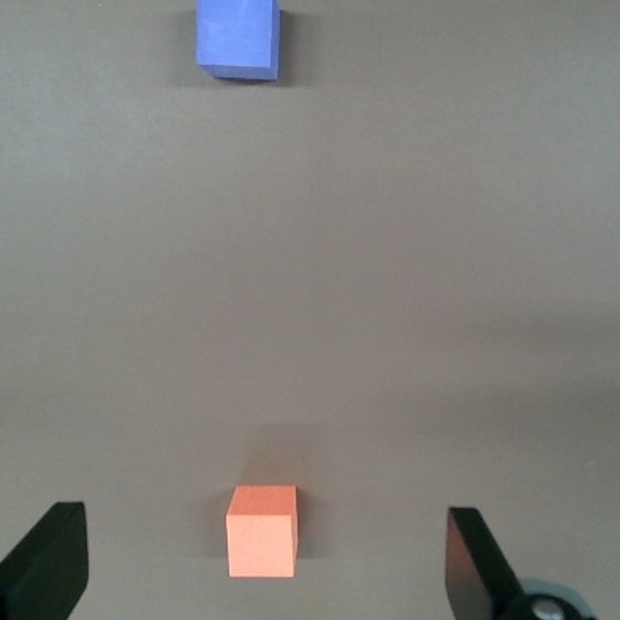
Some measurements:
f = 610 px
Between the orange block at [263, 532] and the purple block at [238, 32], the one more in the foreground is the purple block.
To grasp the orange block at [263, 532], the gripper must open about 6.6 cm.
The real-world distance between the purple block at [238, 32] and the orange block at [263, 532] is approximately 43.3 cm.
